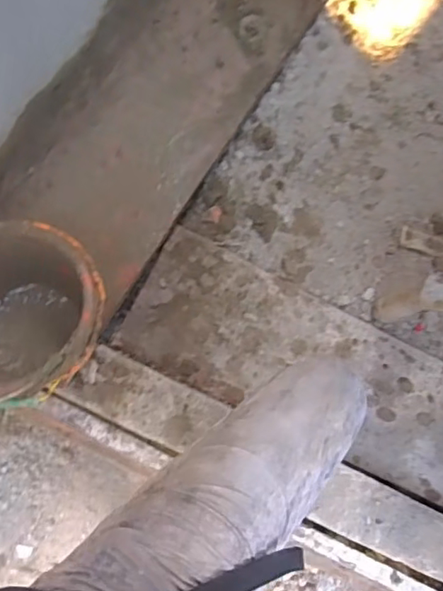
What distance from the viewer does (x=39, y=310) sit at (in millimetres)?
1155

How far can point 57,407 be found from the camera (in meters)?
1.21

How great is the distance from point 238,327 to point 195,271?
0.16m

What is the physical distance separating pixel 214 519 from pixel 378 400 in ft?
2.80

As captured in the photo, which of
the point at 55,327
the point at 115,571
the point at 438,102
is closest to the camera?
the point at 115,571

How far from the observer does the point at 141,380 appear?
1.19m

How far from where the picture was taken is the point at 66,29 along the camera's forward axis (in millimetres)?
1221

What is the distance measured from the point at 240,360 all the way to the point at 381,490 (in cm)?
41.8

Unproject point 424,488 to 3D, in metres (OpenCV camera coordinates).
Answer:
(0.460, 0.439, 1.220)

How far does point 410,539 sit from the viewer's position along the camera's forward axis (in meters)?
1.12

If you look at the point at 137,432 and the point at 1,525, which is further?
the point at 1,525

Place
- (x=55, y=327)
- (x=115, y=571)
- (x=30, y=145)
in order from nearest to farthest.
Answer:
1. (x=115, y=571)
2. (x=55, y=327)
3. (x=30, y=145)

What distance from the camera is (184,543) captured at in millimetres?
486

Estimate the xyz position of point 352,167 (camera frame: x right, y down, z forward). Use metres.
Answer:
(0.326, -0.314, 1.424)

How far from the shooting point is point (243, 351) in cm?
128.9

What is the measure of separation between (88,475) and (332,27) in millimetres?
1247

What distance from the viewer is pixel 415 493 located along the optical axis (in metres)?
1.22

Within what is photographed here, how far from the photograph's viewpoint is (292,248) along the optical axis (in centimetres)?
136.7

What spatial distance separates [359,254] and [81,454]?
0.81 meters

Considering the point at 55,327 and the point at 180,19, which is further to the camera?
the point at 180,19

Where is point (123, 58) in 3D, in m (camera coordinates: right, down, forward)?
(-0.209, -0.514, 1.337)

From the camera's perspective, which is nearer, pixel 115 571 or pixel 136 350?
pixel 115 571

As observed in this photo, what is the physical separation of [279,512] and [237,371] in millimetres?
736
